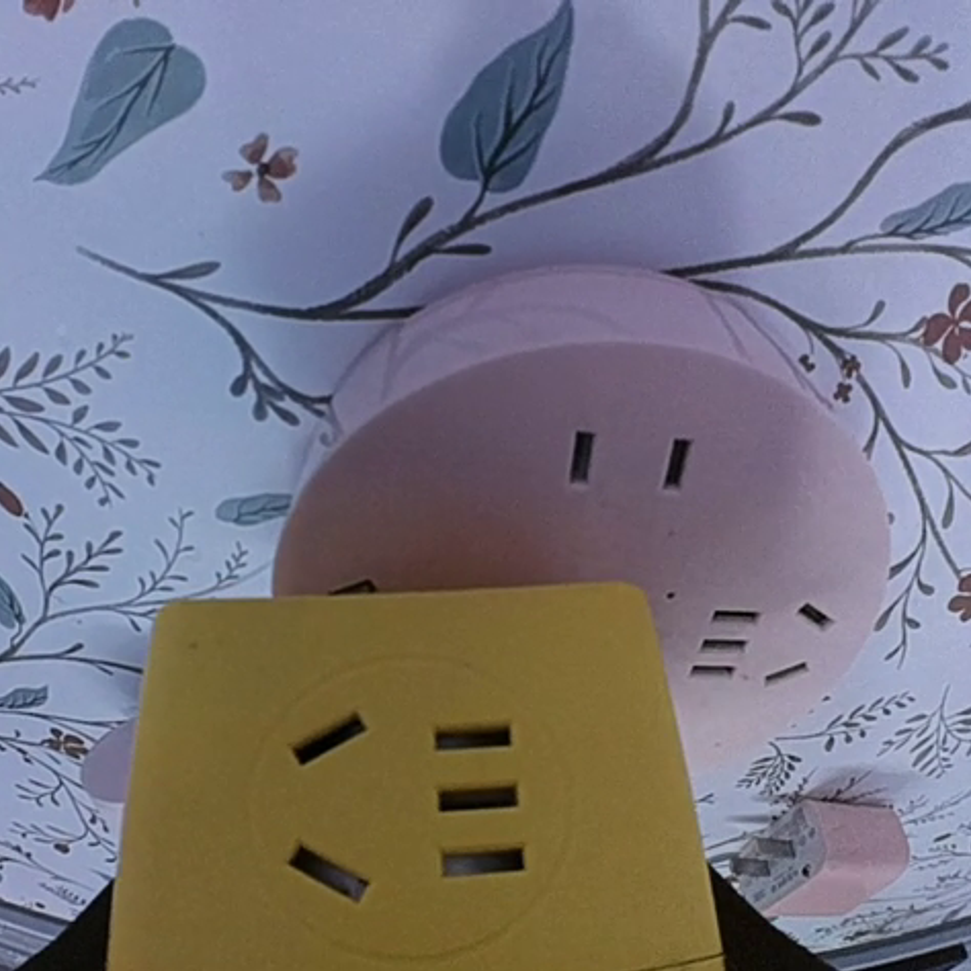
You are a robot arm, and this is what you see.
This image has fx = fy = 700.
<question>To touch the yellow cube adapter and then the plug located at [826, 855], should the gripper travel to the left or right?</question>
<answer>Right</answer>
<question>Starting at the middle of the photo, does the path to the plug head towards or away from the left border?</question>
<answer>Away from</answer>
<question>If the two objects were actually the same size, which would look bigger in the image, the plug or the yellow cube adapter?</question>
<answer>The yellow cube adapter</answer>
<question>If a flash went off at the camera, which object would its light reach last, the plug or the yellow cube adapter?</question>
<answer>The plug</answer>
